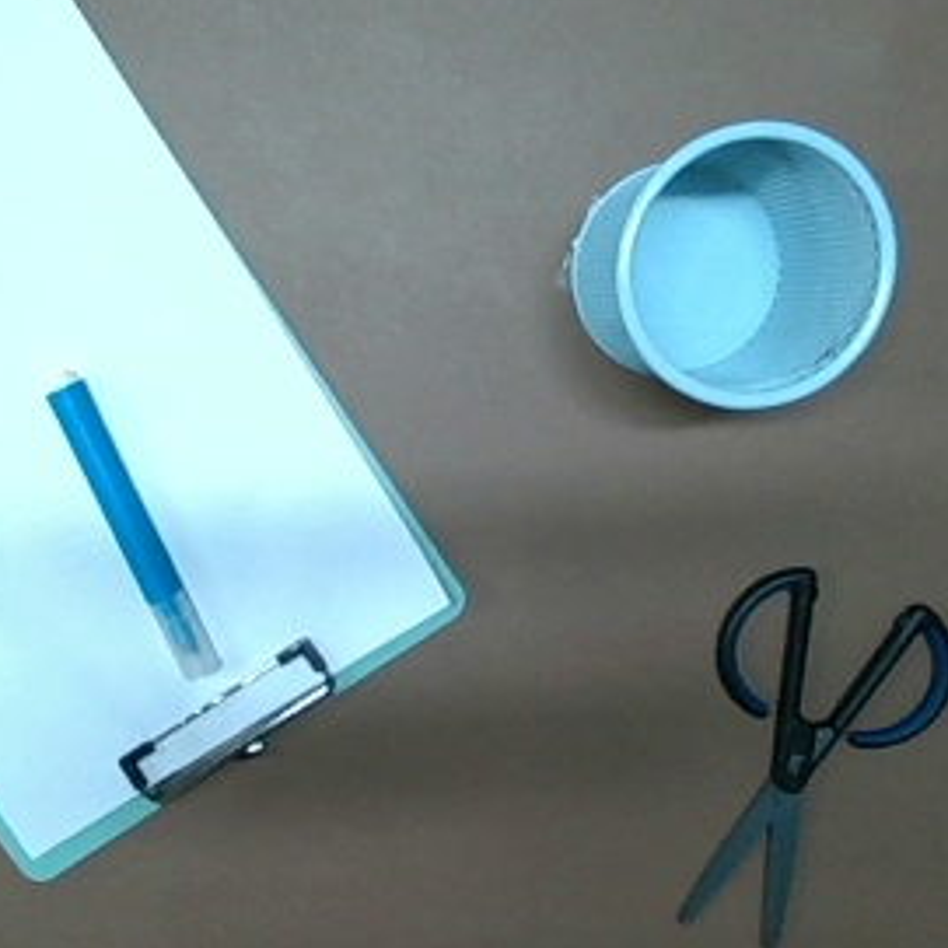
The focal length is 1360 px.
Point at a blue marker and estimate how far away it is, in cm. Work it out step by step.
Pixel: (145, 550)
Edges: (63, 386), (205, 675)
Apparent size = √((205 - 63)² + (675 - 386)²) = 322 px
True size ≈ 12.9 cm
Depth = focal length × true size / apparent size = 1360 × 12.9 / 322 = 54.5 cm
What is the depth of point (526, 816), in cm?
56.8
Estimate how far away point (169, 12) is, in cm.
51.0
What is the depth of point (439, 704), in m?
0.560
